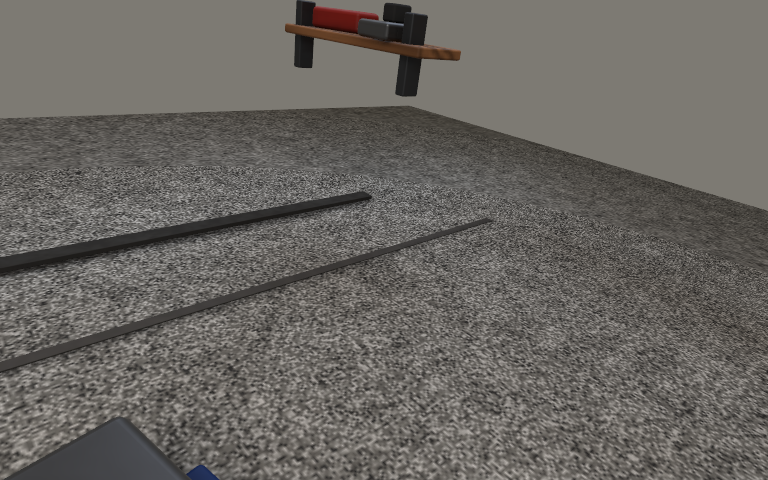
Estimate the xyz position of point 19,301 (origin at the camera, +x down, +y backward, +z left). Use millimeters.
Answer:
(139, -1064, 821)

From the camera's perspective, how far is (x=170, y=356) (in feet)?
3.158

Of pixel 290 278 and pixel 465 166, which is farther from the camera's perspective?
pixel 465 166

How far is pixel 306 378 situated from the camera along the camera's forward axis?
952mm

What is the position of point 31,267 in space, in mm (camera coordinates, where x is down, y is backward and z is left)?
(69, -1192, 890)

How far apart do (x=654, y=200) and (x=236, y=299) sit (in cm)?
217.4

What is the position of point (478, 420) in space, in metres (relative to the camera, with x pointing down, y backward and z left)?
(0.346, -0.905, -0.181)

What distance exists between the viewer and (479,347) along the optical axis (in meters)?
1.115

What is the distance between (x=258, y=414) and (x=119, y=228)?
2.934 ft

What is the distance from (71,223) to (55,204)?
174 mm

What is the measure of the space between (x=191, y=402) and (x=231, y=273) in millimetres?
472

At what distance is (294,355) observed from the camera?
101.1 centimetres

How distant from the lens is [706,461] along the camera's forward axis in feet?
2.890

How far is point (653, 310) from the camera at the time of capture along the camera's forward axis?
137.6 cm

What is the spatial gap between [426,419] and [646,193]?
85.49 inches

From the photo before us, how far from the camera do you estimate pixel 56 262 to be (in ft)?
4.026

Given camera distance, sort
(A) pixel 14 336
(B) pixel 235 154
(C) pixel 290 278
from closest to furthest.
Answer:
1. (A) pixel 14 336
2. (C) pixel 290 278
3. (B) pixel 235 154

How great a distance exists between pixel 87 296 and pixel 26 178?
906 mm

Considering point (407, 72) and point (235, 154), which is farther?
point (235, 154)

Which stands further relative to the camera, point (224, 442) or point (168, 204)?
point (168, 204)

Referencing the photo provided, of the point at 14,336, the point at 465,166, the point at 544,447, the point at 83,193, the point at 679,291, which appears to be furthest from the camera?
the point at 465,166

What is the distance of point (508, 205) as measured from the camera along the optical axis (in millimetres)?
2069

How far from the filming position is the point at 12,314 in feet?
3.351
